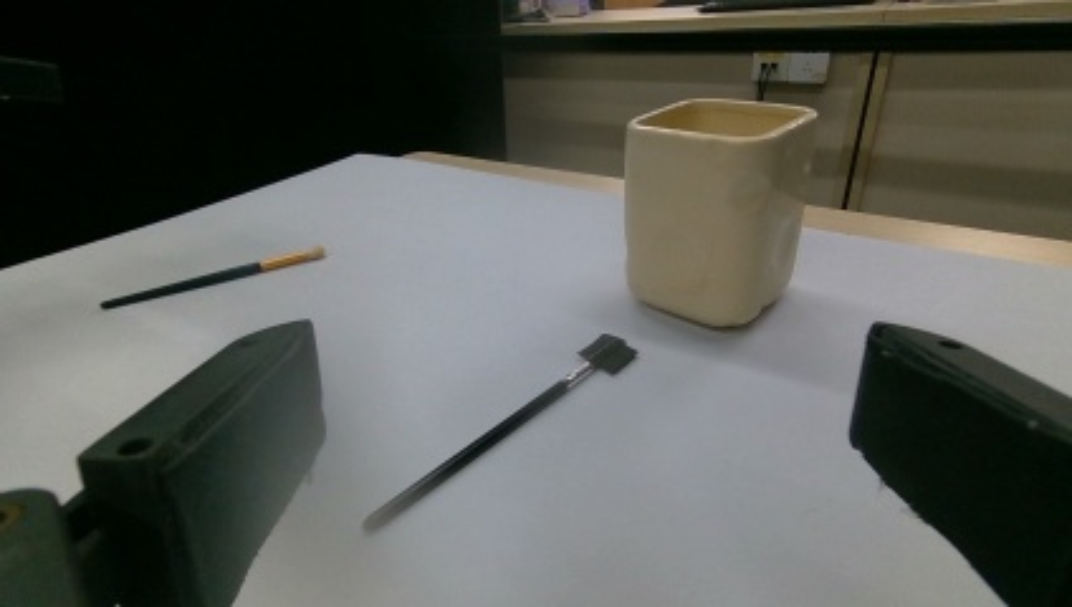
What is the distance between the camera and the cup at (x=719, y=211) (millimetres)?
273 millimetres
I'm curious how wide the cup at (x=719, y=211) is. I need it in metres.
0.099 metres
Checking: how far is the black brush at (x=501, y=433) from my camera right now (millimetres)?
254 millimetres
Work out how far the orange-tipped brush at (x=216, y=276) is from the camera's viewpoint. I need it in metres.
0.421 metres
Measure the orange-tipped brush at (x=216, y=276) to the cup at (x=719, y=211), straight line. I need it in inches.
14.5 inches
